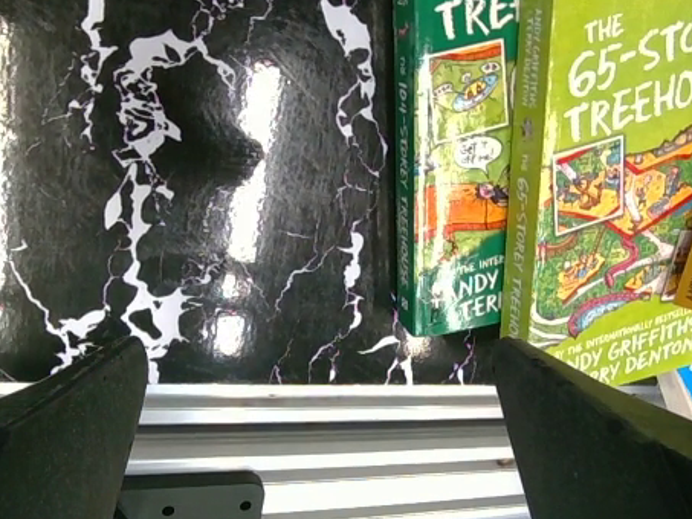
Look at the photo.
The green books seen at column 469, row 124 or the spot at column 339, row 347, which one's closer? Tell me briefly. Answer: The green books seen at column 469, row 124 is closest.
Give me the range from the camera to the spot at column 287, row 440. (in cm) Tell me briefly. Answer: The depth is 32.2 centimetres.
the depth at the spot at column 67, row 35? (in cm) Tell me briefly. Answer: Approximately 22.4 centimetres.
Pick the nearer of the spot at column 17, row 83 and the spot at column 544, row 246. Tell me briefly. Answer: The spot at column 17, row 83.
